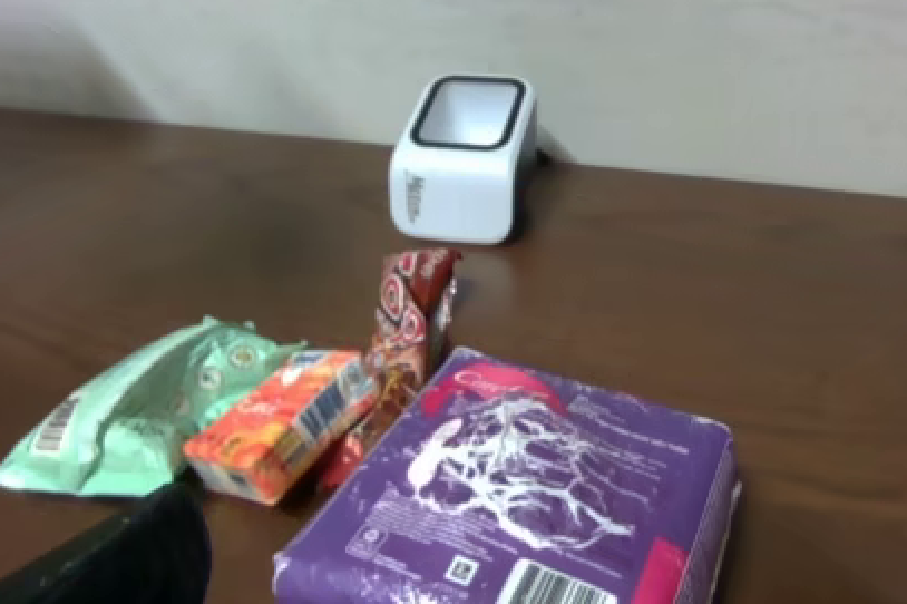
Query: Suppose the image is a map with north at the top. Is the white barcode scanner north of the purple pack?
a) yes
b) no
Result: a)
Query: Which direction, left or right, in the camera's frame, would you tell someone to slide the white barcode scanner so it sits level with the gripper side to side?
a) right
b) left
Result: a)
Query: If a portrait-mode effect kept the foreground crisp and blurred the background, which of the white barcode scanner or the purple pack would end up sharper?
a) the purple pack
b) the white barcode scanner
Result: a)
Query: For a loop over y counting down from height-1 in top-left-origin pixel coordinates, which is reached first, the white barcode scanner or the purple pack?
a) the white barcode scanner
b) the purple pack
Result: b)
